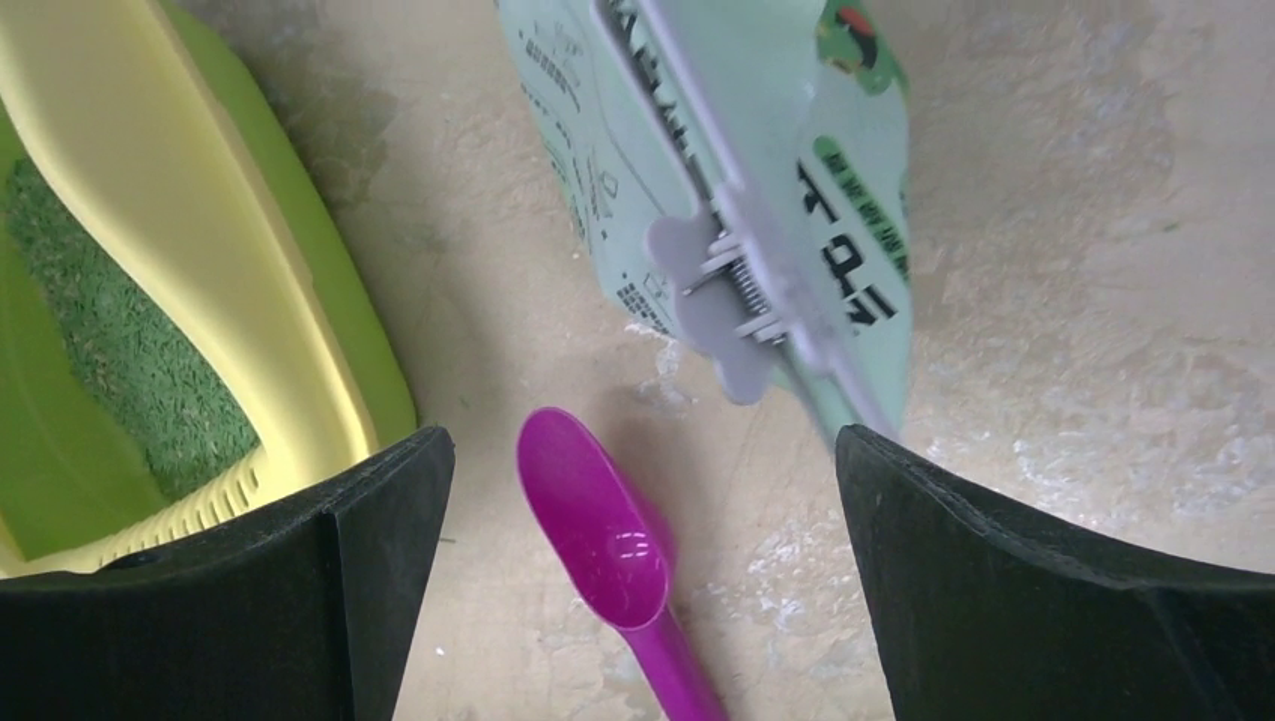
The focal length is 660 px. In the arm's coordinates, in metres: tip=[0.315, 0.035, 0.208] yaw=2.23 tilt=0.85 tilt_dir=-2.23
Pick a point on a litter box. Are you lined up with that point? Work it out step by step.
Litter box: at (139, 120)
Going straight down, the gripper lands at: (752, 368)
Error right in the image ≈ -0.260 m
Error up in the image ≈ 0.117 m
Image right, in the arm's axes = (cos(yaw), sin(yaw)) = (cos(2.23), sin(2.23)) = (-0.612, 0.790)
Image up, in the arm's axes = (-sin(yaw), cos(yaw)) = (-0.790, -0.612)
Move = error right × image right + error up × image up = -0.260 × (-0.612, 0.790) + 0.117 × (-0.790, -0.612) = (0.067, -0.277) m
Target = tip + move = (0.315, 0.035) + (0.067, -0.277) = (0.382, -0.242) m
Distance to move = √(0.067² + (-0.277)²) = 0.285 m
Lined up (within 0.02 m)? 0.285 ≥ 0.02, so no
